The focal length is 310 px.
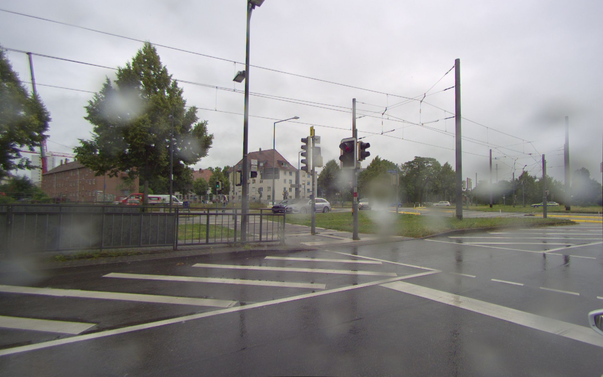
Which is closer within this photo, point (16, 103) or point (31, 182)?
point (16, 103)

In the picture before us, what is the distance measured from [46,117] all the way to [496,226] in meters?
32.4

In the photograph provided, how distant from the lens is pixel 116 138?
26.5 m

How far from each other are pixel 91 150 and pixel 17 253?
24169 mm

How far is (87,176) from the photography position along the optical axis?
248 feet

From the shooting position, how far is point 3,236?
555 cm

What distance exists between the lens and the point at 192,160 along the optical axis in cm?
3316

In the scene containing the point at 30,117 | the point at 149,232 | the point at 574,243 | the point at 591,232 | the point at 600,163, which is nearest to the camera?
the point at 149,232

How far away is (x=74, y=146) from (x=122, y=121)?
416 cm

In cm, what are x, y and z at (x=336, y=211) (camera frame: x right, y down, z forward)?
(260, 159, 2463)

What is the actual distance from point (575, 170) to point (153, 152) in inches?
3529

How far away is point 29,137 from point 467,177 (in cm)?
4204

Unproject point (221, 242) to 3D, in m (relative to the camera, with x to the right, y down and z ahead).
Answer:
(-2.13, 1.28, 7.99)

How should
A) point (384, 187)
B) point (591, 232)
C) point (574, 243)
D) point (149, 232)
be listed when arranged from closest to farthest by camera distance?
point (149, 232)
point (574, 243)
point (591, 232)
point (384, 187)

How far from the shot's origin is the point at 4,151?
2328cm

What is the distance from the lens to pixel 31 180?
260ft

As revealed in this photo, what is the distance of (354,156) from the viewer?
32.7ft

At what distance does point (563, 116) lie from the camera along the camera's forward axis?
29153 millimetres

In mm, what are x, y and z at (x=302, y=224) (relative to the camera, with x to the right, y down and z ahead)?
(-46, 1540, 14677)

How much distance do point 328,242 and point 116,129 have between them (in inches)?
1001

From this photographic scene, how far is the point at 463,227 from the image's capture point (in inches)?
462

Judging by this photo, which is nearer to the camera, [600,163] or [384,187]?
[600,163]

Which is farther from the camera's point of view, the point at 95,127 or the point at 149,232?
the point at 95,127
